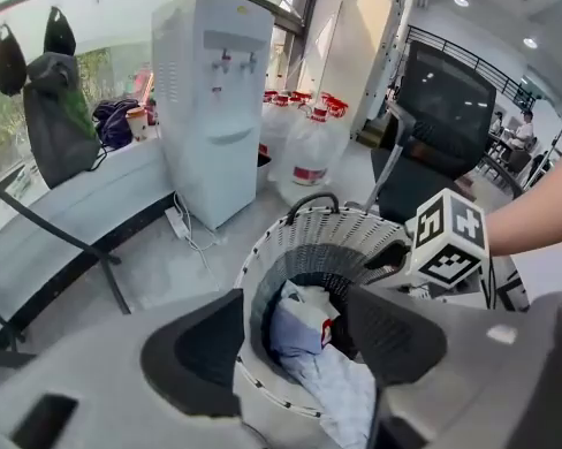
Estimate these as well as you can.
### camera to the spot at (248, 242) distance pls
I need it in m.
0.789 m.

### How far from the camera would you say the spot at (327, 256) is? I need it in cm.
53.5 cm.

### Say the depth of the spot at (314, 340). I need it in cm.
45.3 cm.

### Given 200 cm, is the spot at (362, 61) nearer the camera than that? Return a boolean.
True

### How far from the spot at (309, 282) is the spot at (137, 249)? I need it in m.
0.742 m.

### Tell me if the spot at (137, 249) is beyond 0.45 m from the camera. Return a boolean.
True

